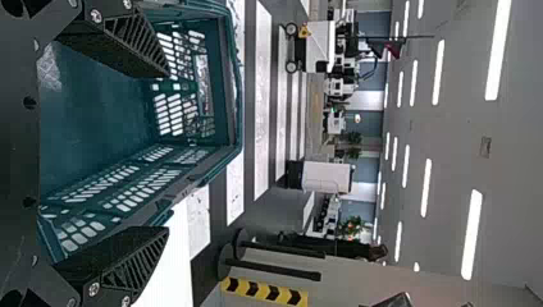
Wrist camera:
### Roughly how far is the surface at (260, 111) from the surface at (254, 100) in the actual scene (feet)?
About 0.8 ft

### Which is farther out, the surface at (322, 102) or the surface at (254, 100)?
The surface at (322, 102)

### What's the depth of the surface at (404, 250) in this frame (feet)?
About 24.1 ft

